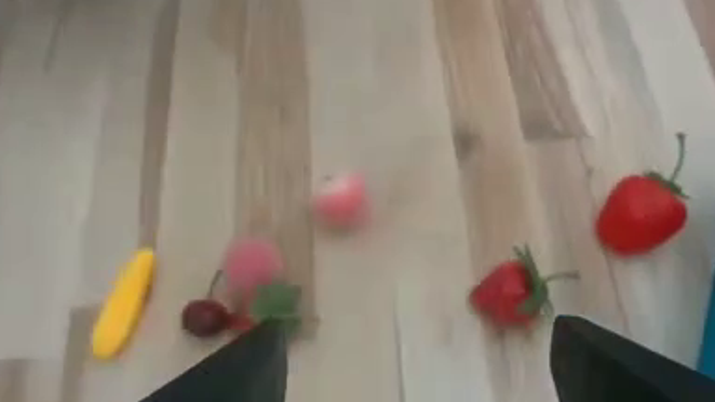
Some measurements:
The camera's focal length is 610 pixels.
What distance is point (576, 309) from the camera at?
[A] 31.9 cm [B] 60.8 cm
A
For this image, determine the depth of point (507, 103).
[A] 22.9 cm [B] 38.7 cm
B
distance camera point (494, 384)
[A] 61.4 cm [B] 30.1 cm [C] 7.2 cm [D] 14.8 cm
B
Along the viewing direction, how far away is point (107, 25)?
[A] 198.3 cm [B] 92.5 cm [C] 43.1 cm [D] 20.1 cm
C
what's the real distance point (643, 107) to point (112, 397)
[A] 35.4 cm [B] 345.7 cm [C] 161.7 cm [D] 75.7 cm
A
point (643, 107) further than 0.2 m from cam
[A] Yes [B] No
A
